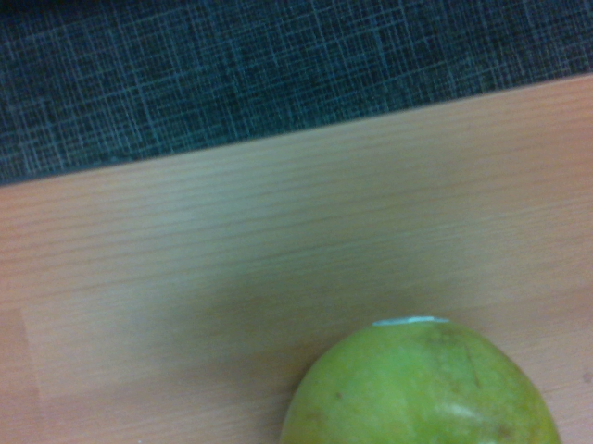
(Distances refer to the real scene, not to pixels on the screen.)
1. Calculate the distance from the spot at column 90, row 401 to the spot at column 90, row 409.
~2 mm.
2. Calculate the distance from the spot at column 96, row 397 to the spot at column 157, row 387.
~17 mm.
3. Is the camera more than 320 mm away from the spot at column 165, row 380?
No.
